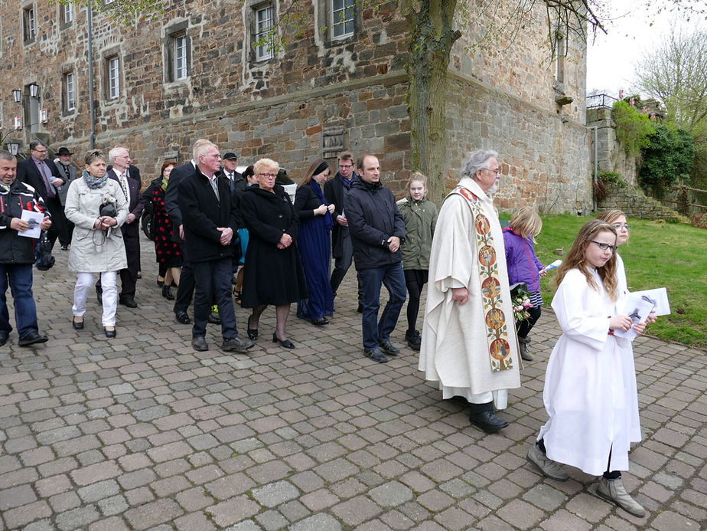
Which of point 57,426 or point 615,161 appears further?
point 615,161

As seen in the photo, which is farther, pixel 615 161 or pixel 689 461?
pixel 615 161

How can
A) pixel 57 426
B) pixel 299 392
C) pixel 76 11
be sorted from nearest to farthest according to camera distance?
pixel 57 426
pixel 299 392
pixel 76 11

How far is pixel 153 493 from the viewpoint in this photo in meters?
3.04

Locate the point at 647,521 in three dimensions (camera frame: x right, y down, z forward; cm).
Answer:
(154, 134, 296)

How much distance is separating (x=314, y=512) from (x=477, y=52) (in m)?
12.6

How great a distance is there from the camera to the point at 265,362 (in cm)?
536

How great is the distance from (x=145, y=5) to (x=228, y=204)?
14.2m

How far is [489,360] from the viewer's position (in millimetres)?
4012

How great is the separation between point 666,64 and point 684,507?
30.2m

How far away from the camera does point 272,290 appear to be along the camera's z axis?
18.8 ft

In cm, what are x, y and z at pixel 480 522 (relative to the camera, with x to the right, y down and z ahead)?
(65, 132, 290)

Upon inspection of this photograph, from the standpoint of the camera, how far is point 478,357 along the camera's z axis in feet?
13.1

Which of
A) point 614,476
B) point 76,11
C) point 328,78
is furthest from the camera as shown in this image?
point 76,11

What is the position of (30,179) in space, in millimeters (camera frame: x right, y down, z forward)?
(-4655, -1234, 8148)

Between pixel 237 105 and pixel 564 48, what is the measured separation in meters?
10.9

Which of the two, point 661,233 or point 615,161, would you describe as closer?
point 661,233

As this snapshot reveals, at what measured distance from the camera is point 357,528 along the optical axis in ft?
9.19

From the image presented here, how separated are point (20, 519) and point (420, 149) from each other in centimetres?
858

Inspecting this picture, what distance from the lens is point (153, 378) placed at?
4805mm

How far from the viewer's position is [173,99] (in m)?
17.5

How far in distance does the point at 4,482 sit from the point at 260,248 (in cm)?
311

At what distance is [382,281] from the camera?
18.9 feet
